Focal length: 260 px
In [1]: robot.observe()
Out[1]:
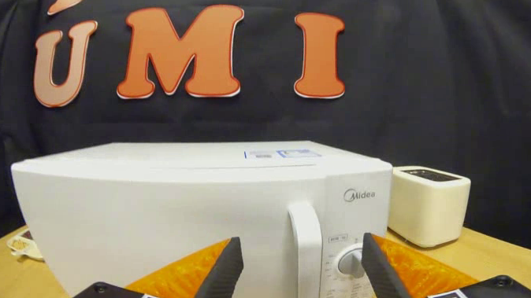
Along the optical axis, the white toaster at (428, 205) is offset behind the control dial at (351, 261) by 8in.
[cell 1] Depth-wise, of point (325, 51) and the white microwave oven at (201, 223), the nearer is the white microwave oven at (201, 223).
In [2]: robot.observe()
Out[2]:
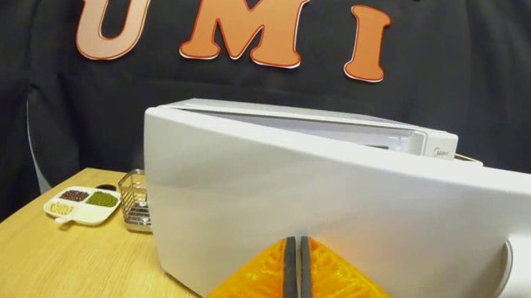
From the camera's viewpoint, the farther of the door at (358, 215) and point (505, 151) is point (505, 151).
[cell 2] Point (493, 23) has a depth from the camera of 24in.
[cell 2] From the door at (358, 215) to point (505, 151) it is 42in.
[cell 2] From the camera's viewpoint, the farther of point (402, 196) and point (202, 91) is point (202, 91).
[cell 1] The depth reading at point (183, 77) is 26in.
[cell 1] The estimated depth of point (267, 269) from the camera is 8in.
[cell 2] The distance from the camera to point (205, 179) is 8in.
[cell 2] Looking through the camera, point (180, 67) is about 28in away.
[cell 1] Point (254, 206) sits 8in from the camera.
